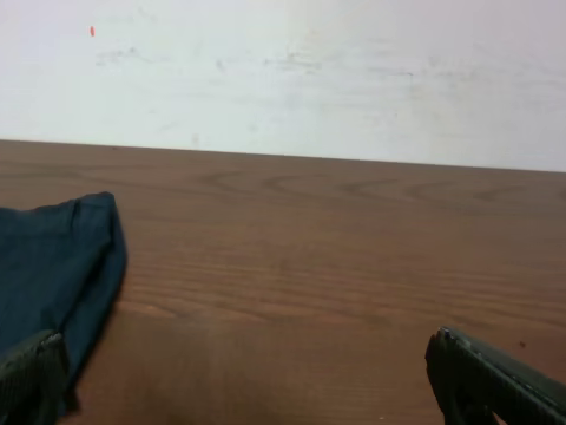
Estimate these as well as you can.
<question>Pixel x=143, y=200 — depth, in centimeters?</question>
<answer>45.8 centimetres</answer>
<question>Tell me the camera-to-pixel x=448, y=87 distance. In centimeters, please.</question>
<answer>57.9 centimetres</answer>
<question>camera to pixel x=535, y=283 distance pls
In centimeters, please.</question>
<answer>40.7 centimetres</answer>
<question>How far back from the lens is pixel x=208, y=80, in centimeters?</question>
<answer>54.0 centimetres</answer>
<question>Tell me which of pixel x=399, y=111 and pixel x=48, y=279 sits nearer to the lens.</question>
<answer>pixel x=48, y=279</answer>
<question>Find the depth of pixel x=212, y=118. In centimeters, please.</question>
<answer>56.9 centimetres</answer>
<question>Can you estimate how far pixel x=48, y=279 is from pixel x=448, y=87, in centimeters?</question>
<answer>56.6 centimetres</answer>
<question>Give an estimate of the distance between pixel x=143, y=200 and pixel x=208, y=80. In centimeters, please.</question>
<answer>20.1 centimetres</answer>
